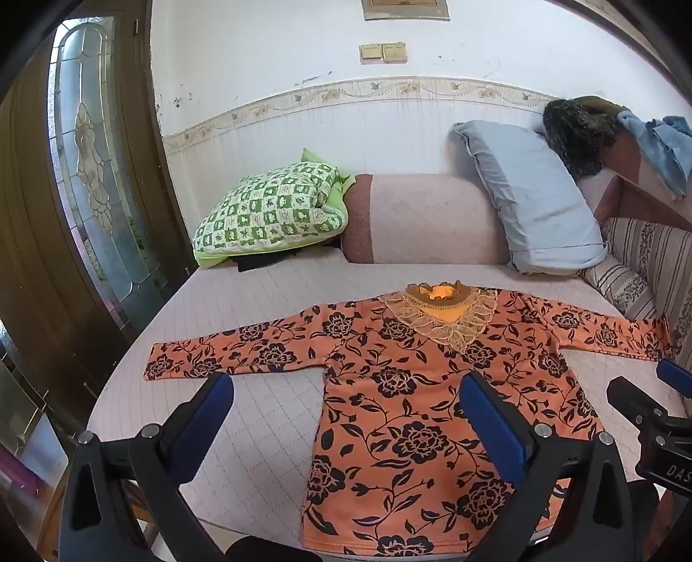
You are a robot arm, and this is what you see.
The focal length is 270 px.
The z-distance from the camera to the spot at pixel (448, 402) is 36.7 centimetres.
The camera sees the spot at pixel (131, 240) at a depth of 83.9 centimetres.
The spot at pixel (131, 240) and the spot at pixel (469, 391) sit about 124.5 centimetres from each other.
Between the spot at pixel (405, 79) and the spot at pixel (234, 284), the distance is 94.8 centimetres.
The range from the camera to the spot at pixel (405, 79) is 71.9 centimetres.
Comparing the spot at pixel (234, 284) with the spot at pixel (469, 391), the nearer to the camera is the spot at pixel (469, 391).
